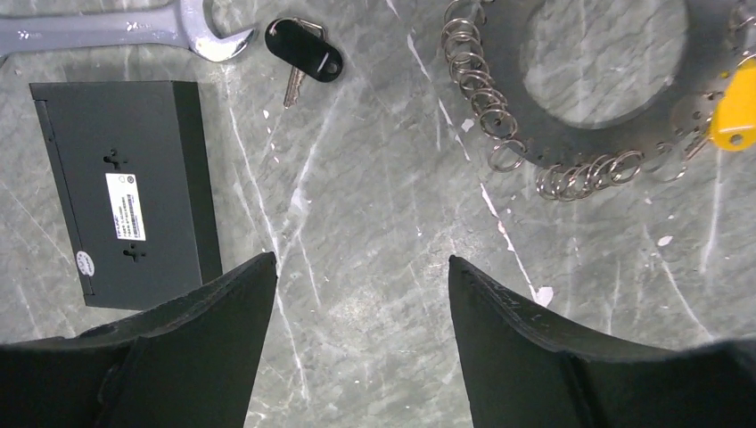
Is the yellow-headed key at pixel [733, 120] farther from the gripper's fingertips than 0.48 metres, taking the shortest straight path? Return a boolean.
False

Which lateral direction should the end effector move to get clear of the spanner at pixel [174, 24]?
right

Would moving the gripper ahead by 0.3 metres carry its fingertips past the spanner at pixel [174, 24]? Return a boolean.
True

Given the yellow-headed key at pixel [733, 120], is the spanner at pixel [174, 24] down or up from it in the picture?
up

